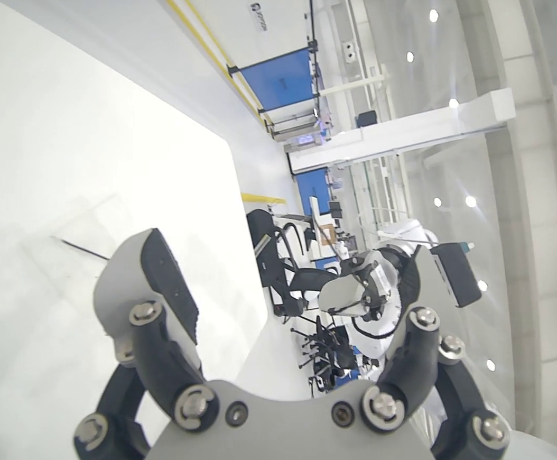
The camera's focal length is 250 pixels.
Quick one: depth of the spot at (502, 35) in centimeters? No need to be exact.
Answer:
319cm.
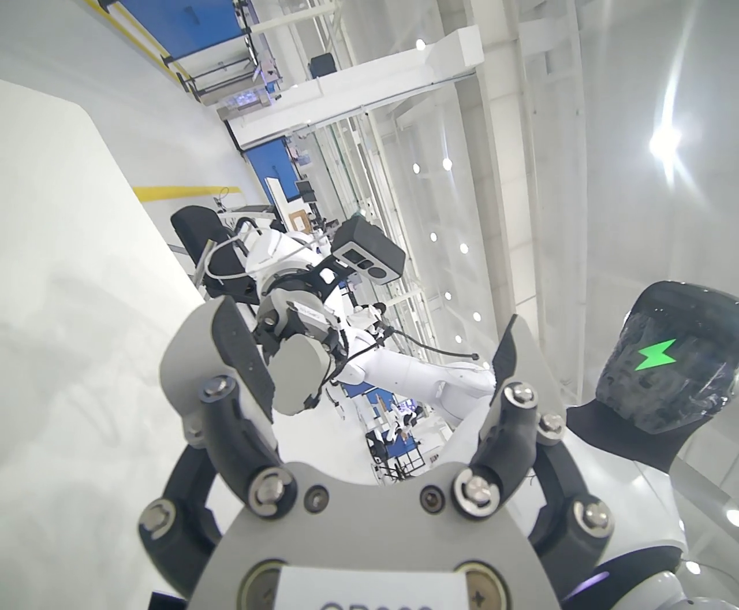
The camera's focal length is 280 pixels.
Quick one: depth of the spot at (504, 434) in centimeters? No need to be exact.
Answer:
7cm.
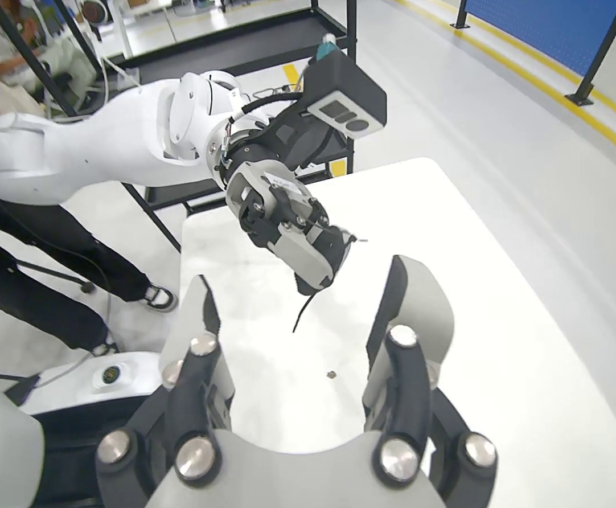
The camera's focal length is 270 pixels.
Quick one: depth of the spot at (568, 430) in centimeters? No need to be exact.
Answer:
32cm.
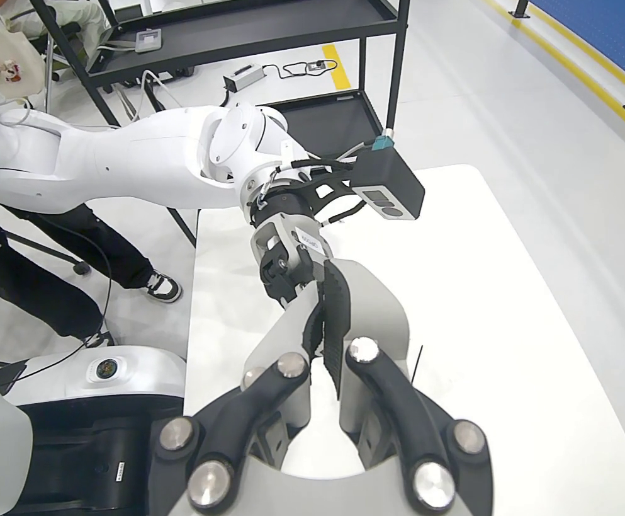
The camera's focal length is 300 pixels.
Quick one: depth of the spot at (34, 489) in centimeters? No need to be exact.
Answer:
56cm.
